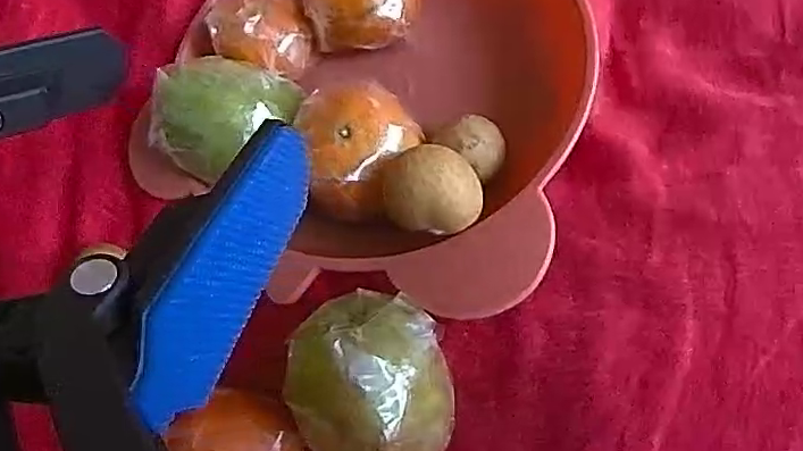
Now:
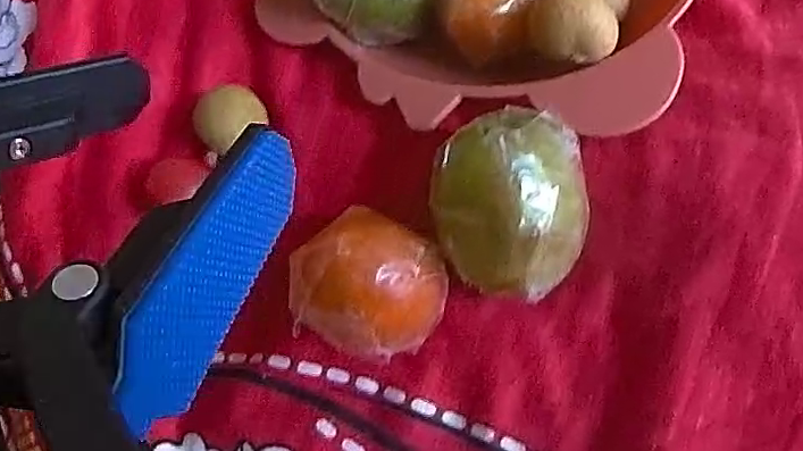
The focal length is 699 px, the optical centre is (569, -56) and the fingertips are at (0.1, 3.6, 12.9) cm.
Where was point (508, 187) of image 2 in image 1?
[349, 393]
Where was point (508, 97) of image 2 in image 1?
[365, 273]
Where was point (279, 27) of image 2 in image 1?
[150, 176]
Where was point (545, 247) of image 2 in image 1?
[397, 450]
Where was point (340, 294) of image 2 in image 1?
out of view
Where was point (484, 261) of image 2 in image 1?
out of view
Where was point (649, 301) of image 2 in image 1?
out of view
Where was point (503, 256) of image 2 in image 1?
out of view
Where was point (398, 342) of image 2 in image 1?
out of view
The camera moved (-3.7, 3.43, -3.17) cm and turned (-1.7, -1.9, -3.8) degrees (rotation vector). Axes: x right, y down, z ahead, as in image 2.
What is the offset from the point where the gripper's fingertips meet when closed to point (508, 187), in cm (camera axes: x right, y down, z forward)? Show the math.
Match in image 1: (349, 393)
Lens distortion: too large to triangulate
Estimated depth ≈ 16.5 cm
Right of the camera ≈ -1.5 cm
Down from the camera ≈ 6.0 cm
Offset = (right, down, depth) − fingertips = (-1.5, 6.0, 16.5) − (0.1, 3.6, 12.9) = (-1.6, 2.4, 3.6) cm
Between the fingers? no
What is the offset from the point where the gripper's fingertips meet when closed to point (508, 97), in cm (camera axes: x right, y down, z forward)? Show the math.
Match in image 1: (365, 273)
Lens distortion: too large to triangulate
Estimated depth ≈ 20.9 cm
Right of the camera = (x − centre x) × depth / focal length = (508 − 569) × 20.9 / 699 = -1.8 cm
Down from the camera = (y − centre y) × depth / focal length = (97 − (-56)) × 20.9 / 699 = 4.6 cm
Offset = (right, down, depth) − fingertips = (-1.8, 4.6, 20.9) − (0.1, 3.6, 12.9) = (-1.9, 1.0, 8.0) cm
Between the fingers? no
